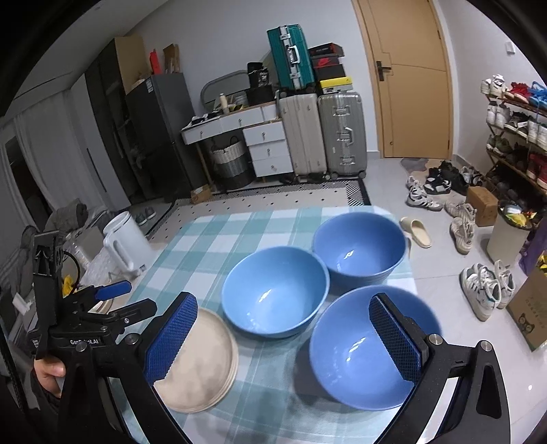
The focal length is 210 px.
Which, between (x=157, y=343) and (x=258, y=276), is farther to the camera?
(x=258, y=276)

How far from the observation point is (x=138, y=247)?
73.5 cm

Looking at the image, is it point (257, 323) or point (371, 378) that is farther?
point (257, 323)

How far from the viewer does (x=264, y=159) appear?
2.03 m

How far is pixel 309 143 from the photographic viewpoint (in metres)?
1.82

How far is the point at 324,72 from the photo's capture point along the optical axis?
1480mm

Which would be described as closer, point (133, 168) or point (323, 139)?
point (323, 139)

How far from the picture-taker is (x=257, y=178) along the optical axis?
2.39 metres

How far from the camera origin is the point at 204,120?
191.1cm

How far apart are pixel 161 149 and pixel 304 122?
167.7cm

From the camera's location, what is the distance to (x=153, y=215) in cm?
231.9

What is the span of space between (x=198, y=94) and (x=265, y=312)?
2.75m

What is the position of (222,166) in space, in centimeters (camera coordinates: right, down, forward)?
(-67.5, -75.1, 213.7)

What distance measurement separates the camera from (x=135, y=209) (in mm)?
2758

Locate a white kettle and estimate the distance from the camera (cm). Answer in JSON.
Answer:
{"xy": [123, 243], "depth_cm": 66.5}

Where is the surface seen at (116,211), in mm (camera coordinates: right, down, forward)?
(-3059, -443, 2897)

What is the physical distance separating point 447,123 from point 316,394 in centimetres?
293.7

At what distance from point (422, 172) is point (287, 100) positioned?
1544mm
